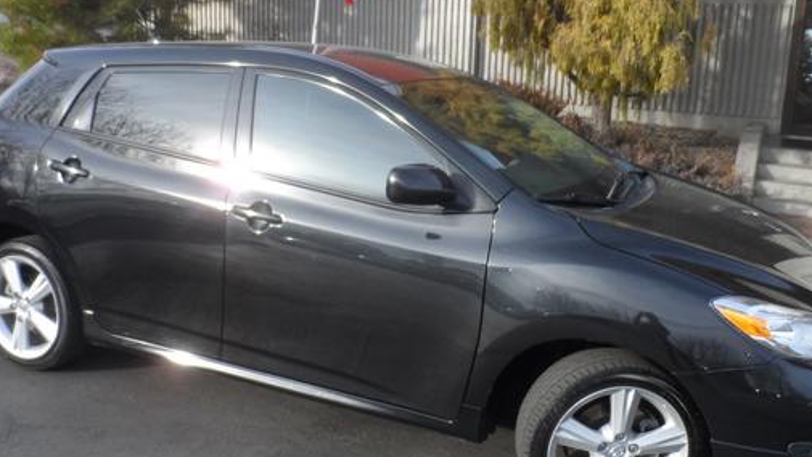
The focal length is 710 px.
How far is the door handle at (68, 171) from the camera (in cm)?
294.1
